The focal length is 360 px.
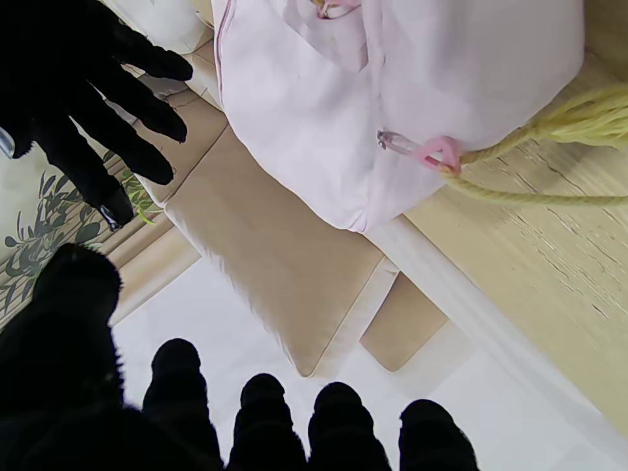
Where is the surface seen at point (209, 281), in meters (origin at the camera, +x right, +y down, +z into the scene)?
(-0.175, 0.076, 0.578)

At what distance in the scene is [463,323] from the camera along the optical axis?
51.1cm

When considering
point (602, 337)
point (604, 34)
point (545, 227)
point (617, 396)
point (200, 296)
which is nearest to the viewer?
point (604, 34)

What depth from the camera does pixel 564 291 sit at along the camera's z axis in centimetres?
32.8

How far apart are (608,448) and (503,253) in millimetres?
302

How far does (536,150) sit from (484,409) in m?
0.380

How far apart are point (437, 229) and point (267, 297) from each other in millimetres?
264

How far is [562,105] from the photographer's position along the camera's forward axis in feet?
0.617

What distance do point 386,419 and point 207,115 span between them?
1.937 ft

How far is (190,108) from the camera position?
676mm

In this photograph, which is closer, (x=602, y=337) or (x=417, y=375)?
(x=602, y=337)

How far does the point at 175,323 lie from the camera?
0.566 m

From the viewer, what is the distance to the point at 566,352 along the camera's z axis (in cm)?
42.2

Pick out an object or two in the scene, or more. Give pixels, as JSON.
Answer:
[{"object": "yellow tassel cord", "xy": [606, 124]}]

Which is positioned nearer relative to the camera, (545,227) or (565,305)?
(545,227)

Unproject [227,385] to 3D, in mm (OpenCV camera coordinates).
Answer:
(-131, 226, 524)

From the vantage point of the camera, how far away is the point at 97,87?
212 mm

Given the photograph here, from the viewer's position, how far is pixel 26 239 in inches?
25.62
